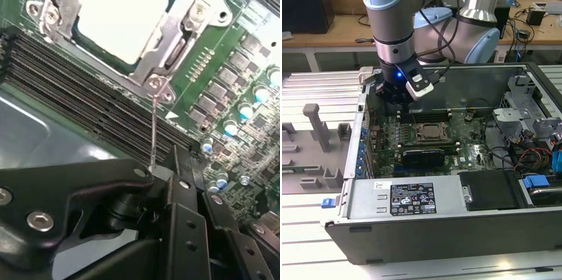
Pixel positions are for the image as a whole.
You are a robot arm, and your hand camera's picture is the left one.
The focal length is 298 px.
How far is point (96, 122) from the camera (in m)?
0.21
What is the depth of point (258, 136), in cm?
20.2
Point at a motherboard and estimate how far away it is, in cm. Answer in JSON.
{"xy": [260, 90], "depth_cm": 17.5}
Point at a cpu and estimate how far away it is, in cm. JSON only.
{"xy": [119, 28], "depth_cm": 16.7}
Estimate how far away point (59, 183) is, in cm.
8.7
